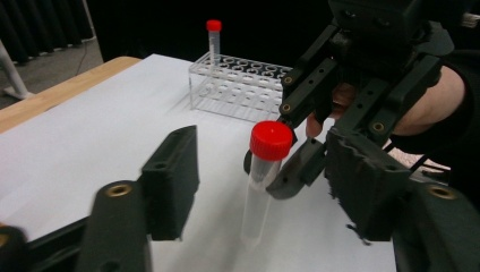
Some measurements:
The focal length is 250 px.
| grip width for the red screw cap seen at 272,137 | 0.021 metres |
